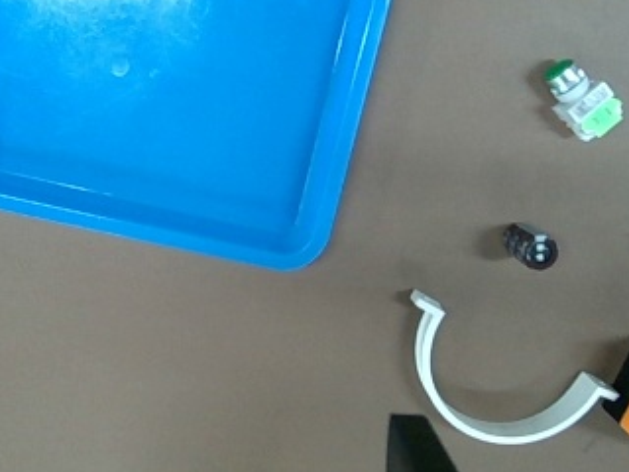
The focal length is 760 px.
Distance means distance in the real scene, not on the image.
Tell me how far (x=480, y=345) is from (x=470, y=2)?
295mm

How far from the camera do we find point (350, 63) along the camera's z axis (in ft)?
1.985

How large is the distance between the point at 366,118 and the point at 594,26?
200 mm

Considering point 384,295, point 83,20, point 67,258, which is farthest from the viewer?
point 384,295

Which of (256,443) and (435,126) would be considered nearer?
(435,126)

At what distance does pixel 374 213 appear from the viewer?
0.659m

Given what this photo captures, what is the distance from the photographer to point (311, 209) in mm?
631

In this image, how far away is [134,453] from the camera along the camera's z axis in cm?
68.5

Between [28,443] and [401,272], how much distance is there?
0.363 m

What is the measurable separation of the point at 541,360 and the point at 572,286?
7.2 centimetres

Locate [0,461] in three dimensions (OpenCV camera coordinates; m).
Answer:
(-0.281, 0.203, 0.669)

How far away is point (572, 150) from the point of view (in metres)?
0.669

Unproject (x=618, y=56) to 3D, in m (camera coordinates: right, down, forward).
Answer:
(0.248, -0.149, 0.653)

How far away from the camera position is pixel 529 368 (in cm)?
71.5

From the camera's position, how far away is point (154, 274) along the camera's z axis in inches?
25.41

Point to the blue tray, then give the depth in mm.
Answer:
(156, 65), 601 mm

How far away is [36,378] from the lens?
2.147ft

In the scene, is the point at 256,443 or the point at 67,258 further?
the point at 256,443
